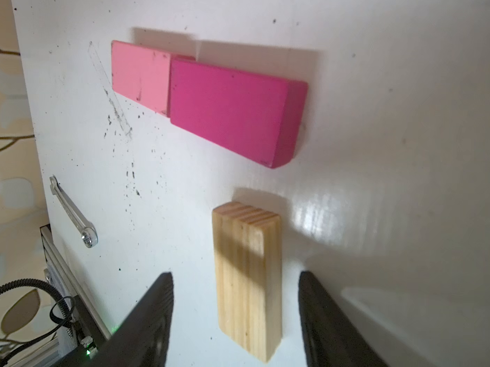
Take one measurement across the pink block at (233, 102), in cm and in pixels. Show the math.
Real size ~ 2.7 cm
Edge pixels: (225, 147), (240, 71)
Size in the image = sqrt((240 - 225)**2 + (147 - 71)**2) = 77 px
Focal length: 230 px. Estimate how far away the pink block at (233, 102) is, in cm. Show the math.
Depth = focal length * real size / size in the image = 230 * 2.7 / 77 = 8.1 cm
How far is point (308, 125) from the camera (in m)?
0.083
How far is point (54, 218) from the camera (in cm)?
37.6
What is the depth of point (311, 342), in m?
0.086
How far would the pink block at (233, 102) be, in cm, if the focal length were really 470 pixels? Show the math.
Depth = focal length * real size / size in the image = 470 * 2.7 / 77 = 16.5 cm
